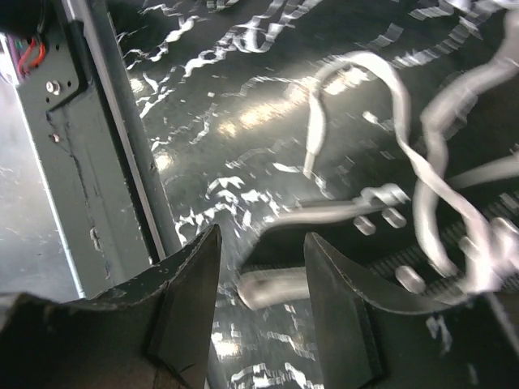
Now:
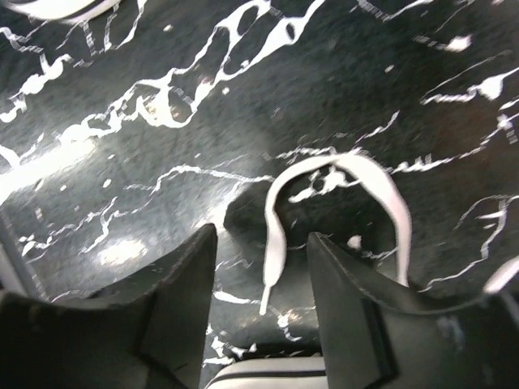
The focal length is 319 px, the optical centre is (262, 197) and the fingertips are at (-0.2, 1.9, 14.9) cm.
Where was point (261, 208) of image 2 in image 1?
[307, 99]
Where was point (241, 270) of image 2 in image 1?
[292, 144]
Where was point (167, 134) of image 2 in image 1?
[250, 57]
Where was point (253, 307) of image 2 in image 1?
[299, 172]
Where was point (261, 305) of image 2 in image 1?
[303, 169]
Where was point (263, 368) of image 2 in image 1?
[301, 214]
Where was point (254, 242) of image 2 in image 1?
[301, 123]
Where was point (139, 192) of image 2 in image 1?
[229, 98]
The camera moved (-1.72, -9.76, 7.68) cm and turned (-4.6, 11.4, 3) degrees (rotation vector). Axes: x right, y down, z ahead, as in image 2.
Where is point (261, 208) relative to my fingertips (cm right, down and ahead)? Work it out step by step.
Match in image 1: (307, 99)
Lens distortion: small
Corrected for the turn = (307, 99) rotated by (4.6, -11.4, -3) degrees = (238, 70)
Parallax in y = 70 - 208 = -138 px
Pixels from centre = 70 - 197 = -127 px
Depth = (focal length * move down - pixels from centre * move ahead) / parallax = (319 * (-9.76) - (-127) * 7.68) / (-138) = (-3113.44 - (-975.36)) / (-138) = -2138.08 / (-138) = 15.5 cm
Right of the camera = (x - centre x) * depth / focal length = (261 - 262) * 15.5 / 319 = 0.0 cm
Down from the camera = (y - centre y) * depth / focal length = (208 - 197) * 15.5 / 319 = 0.5 cm
From the fingertips = (right, down, depth) - fingertips = (0.0, 0.5, 15.5) - (-0.2, 1.9, 14.9) = (0.2, -1.4, 0.6) cm
If I closed now, would that point be between the fingertips? maybe
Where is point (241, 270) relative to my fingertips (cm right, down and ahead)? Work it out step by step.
Match in image 1: (292, 144)
Lens distortion: small
Corrected for the turn = (292, 144) rotated by (4.6, -11.4, -3) degrees = (225, 117)
Parallax in y = 117 - 270 = -153 px
Pixels from centre = 117 - 197 = -80 px
Depth = (focal length * move down - pixels from centre * move ahead) / parallax = (319 * (-9.76) - (-80) * 7.68) / (-153) = (-3113.44 - (-614.4)) / (-153) = -2499.04 / (-153) = 16.3 cm
Right of the camera = (x - centre x) * depth / focal length = (241 - 262) * 16.3 / 319 = -1.1 cm
Down from the camera = (y - centre y) * depth / focal length = (270 - 197) * 16.3 / 319 = 3.7 cm
From the fingertips = (right, down, depth) - fingertips = (-1.1, 3.7, 16.3) - (-0.2, 1.9, 14.9) = (-0.9, 1.8, 1.4) cm
If I closed now, would that point be between the fingertips? no
